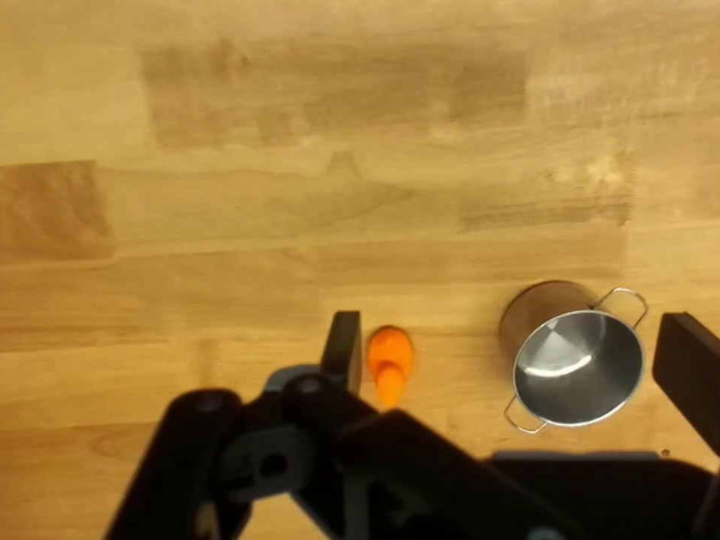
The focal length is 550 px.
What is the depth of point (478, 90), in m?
0.389
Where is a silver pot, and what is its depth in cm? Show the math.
Location: (571, 346)
Edges: (571, 282), (580, 425)
Size in the image = sqrt((580 - 571)**2 + (425 - 282)**2) = 143 px
Actual size ~ 10.8 cm
Depth = focal length * actual size / size in the image = 550 * 10.8 / 143 = 41.5 cm
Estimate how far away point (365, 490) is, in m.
0.096
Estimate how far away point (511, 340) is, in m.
0.408
